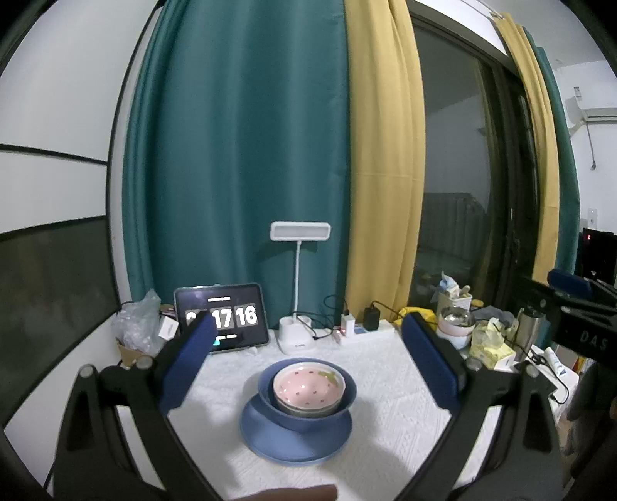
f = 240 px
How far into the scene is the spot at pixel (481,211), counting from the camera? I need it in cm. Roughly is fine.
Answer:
~115 cm
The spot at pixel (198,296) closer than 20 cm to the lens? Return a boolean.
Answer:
False
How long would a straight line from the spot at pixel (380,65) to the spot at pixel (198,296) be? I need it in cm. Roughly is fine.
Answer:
~82 cm
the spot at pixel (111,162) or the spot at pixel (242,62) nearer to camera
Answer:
The spot at pixel (111,162)
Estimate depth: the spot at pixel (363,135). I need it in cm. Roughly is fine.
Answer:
~58 cm
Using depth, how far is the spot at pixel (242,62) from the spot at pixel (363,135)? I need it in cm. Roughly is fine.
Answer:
~42 cm
